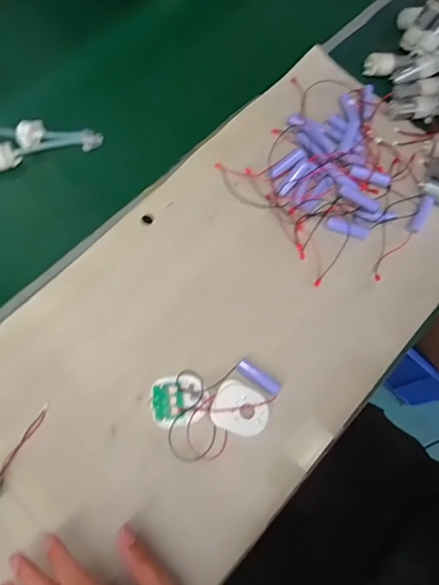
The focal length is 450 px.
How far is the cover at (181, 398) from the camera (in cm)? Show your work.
Edges: (150, 399), (205, 399)
Real size ≈ 5.5 cm
Apparent size = 205 − 150 = 55 px
Depth = focal length × real size / apparent size = 450 × 5.5 / 55 = 45.0 cm
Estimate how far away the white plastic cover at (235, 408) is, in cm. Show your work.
Edges: (214, 398), (267, 423)
Real size ≈ 5.9 cm
Apparent size = √((267 − 214)² + (423 − 398)²) = 59 px
Depth = focal length × real size / apparent size = 450 × 5.9 / 59 = 45.0 cm
